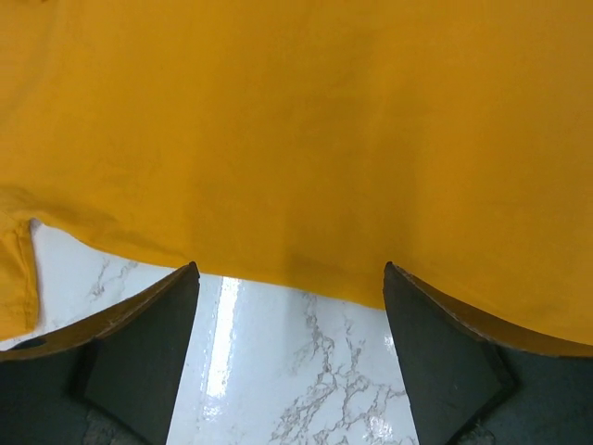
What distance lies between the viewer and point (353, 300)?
8.43 inches

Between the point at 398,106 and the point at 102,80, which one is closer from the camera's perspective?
the point at 398,106

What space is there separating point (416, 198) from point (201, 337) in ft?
0.516

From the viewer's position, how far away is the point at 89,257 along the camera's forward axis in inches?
9.55

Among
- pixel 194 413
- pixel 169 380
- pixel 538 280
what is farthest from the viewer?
pixel 194 413

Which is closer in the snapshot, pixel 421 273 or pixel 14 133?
pixel 421 273

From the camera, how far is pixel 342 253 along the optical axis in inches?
8.50

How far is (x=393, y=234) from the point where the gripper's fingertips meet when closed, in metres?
0.088

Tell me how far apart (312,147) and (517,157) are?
117 mm

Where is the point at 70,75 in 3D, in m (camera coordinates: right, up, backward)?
(-0.155, 0.102, -0.248)

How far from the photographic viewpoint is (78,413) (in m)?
0.067

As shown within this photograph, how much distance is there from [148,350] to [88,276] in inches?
6.85

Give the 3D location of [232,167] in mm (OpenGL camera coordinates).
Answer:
(-39, 35, -229)

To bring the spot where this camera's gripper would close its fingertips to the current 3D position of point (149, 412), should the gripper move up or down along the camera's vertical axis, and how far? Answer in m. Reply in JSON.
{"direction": "down", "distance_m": 0.031}

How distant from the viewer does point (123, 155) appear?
0.240 meters

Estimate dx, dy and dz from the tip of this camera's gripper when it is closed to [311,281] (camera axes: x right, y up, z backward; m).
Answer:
(0.012, -0.014, -0.070)

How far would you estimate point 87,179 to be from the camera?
24.3 centimetres

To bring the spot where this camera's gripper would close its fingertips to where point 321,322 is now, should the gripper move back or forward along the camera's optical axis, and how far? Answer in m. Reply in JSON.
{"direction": "forward", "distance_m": 0.069}

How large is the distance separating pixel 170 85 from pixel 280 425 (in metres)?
0.227

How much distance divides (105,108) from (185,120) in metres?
0.059

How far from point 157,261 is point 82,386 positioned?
0.172m

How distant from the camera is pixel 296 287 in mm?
220

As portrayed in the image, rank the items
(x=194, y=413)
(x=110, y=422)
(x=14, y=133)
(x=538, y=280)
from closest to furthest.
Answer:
(x=110, y=422)
(x=538, y=280)
(x=194, y=413)
(x=14, y=133)

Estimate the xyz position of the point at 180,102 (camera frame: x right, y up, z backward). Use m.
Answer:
(-0.075, 0.079, -0.236)

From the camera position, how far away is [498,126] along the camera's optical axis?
0.676 ft

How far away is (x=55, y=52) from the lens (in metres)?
0.250

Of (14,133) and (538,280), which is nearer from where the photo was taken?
(538,280)
